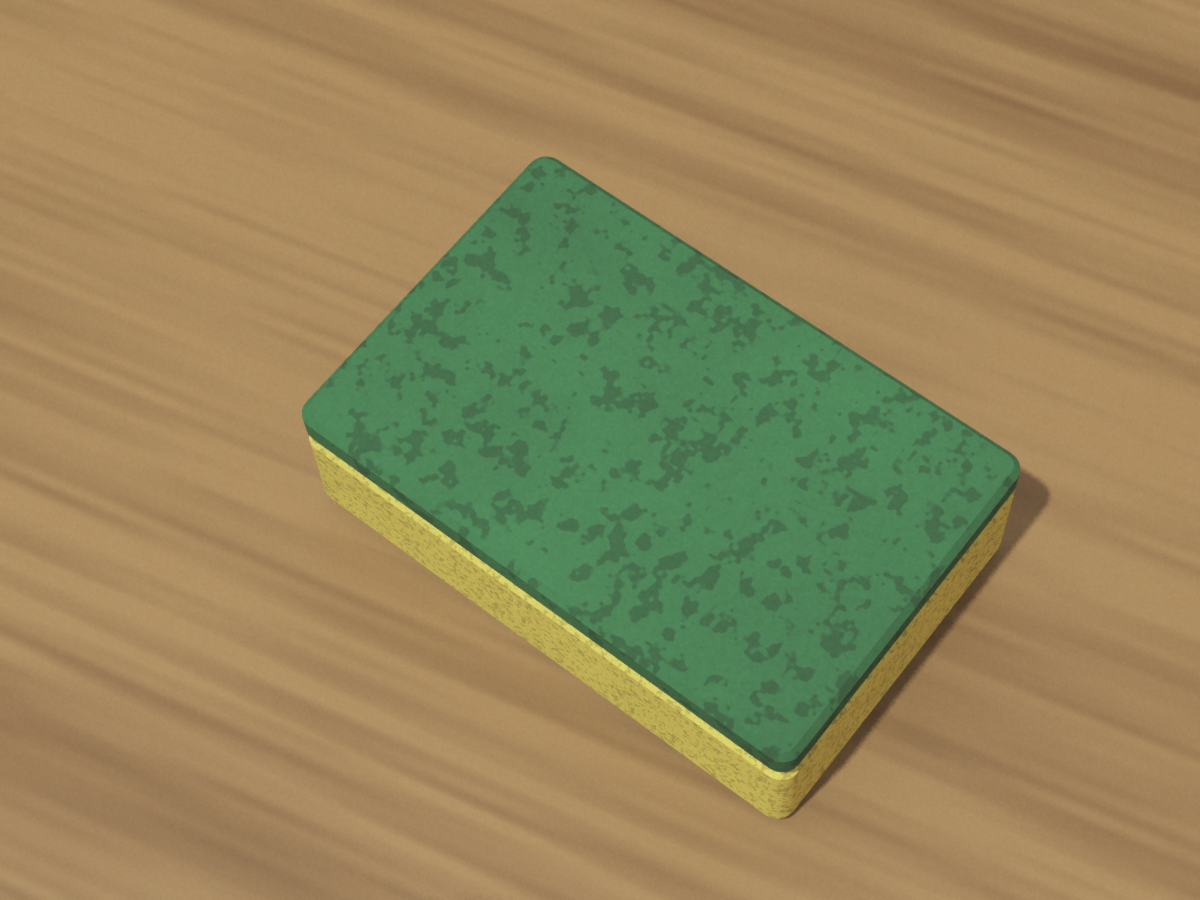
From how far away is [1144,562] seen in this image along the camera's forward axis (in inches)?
13.74

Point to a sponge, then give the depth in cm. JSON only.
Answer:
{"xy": [662, 480], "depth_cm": 32.8}

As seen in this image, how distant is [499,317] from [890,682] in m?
0.076

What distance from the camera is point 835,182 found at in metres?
0.380

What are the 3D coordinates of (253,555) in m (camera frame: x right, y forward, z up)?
(-0.051, 0.354, -0.016)

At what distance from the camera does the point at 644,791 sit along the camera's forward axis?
0.336m

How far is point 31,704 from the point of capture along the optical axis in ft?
1.132

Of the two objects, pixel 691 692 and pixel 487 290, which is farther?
pixel 487 290

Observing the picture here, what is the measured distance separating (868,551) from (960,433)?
0.022 m

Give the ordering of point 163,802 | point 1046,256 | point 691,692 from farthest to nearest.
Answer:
point 1046,256
point 163,802
point 691,692

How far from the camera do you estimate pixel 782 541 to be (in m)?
0.324

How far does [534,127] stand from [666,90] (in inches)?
0.88

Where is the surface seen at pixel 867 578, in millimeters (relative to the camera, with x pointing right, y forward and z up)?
(36, 321, -17)

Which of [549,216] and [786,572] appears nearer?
[786,572]

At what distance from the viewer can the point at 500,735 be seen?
0.340 metres

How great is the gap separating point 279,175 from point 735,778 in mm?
127

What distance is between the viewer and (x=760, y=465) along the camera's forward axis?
0.329m

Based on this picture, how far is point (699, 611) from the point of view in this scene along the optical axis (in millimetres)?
319
